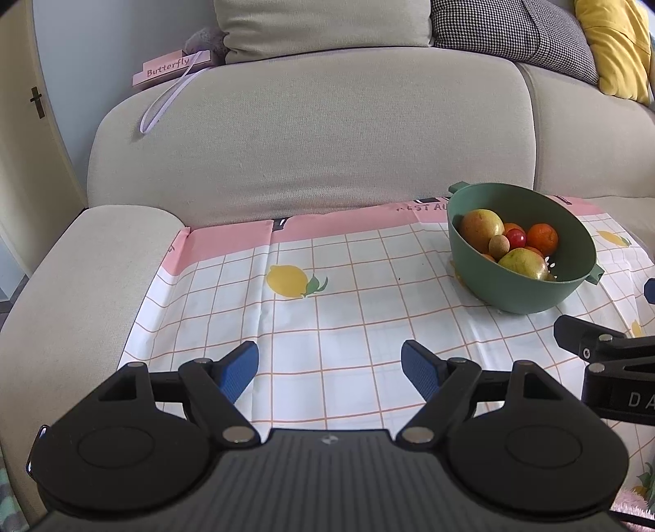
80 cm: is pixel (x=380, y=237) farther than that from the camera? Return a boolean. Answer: False
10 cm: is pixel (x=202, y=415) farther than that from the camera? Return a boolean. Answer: False
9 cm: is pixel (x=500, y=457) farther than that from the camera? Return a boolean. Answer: False
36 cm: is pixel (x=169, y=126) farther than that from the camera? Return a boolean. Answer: True
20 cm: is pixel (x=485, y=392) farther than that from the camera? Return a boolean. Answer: False
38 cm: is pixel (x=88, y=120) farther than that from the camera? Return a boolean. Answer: True
